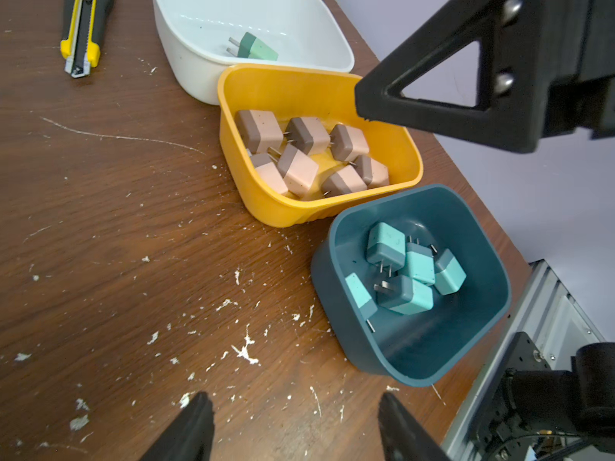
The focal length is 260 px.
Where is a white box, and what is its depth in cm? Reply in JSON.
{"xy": [194, 72], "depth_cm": 27.4}
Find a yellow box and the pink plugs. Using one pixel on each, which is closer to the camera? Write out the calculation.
Yellow box: at (270, 206), depth ≈ 24.8 cm
Pink plugs: at (298, 176), depth ≈ 29.4 cm
Compare the depths: 24.8 < 29.4
Answer: yellow box
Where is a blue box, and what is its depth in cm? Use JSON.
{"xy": [341, 339], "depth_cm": 25.9}
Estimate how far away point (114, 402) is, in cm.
18.8
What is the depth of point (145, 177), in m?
0.255
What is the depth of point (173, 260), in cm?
23.8
